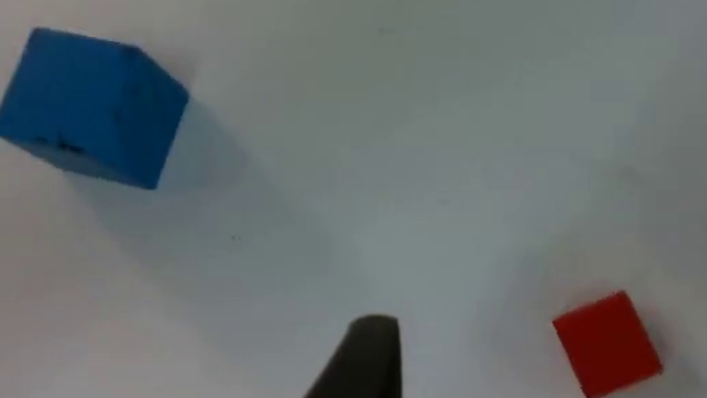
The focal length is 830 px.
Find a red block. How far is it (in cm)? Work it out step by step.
Location: (609, 349)
Edge pixels: (571, 361), (644, 329)
Size in pixels = √((644 − 571)² + (361 − 329)²) = 80 px
Actual size ≈ 2.8 cm
Depth = focal length × actual size ÷ size in pixels = 830 × 2.8 ÷ 80 = 29.1 cm
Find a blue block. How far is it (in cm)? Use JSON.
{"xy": [92, 107], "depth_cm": 32.7}
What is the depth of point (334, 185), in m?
0.36
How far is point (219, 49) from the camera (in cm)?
38.9
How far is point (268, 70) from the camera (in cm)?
38.2
